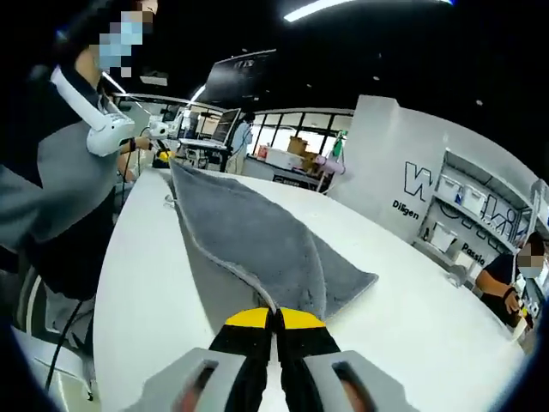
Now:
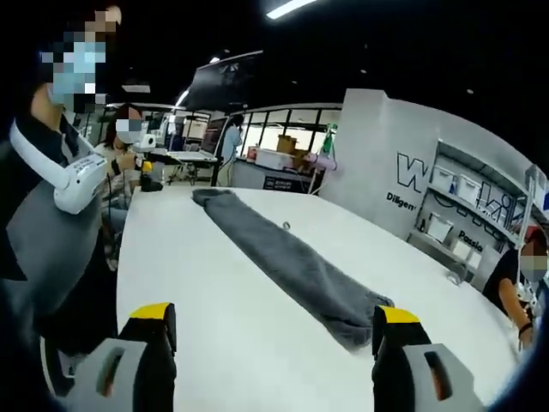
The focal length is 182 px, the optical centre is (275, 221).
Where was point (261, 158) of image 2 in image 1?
[271, 157]
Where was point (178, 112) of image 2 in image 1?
[193, 107]
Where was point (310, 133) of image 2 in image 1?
[321, 137]
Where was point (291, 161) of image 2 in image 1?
[300, 163]
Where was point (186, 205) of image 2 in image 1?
hidden
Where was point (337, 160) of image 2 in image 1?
[346, 165]
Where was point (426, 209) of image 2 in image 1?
[431, 219]
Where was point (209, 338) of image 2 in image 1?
[189, 277]
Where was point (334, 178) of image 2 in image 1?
[341, 183]
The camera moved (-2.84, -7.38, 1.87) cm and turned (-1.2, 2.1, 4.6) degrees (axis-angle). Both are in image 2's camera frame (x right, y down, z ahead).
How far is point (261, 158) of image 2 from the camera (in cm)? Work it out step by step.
Match in image 1: (271, 157)
Lens distortion: small
Corrected for the turn = (271, 157) rotated by (1.2, -2.1, -4.6) degrees = (259, 153)
Parallax in y = 153 - 158 = -5 px, too small to triangulate
Estimated depth: about 252.6 cm
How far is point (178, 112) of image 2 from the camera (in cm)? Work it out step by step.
Match in image 1: (193, 107)
Lens distortion: too large to triangulate
Estimated depth: about 568.5 cm
